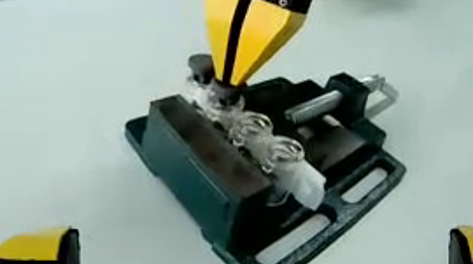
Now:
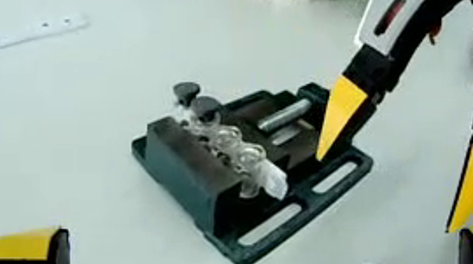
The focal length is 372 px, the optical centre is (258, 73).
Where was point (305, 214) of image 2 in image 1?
[334, 228]
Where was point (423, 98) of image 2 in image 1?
[447, 105]
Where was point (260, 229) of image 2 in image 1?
[280, 245]
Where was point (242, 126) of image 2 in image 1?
[269, 116]
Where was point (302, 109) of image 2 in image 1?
[333, 101]
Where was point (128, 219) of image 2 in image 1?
[117, 220]
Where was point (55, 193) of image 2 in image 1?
[26, 177]
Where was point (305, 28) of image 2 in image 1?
[321, 18]
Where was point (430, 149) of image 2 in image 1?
[459, 160]
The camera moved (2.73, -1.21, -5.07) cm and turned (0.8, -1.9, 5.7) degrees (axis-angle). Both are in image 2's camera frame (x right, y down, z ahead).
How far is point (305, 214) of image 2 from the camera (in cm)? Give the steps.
Same point in image 1: (334, 228)
Lens distortion: too large to triangulate
Depth ≈ 24.6 cm
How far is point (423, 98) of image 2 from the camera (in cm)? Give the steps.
Same point in image 1: (447, 105)
Lens distortion: too large to triangulate
Depth ≈ 42.7 cm
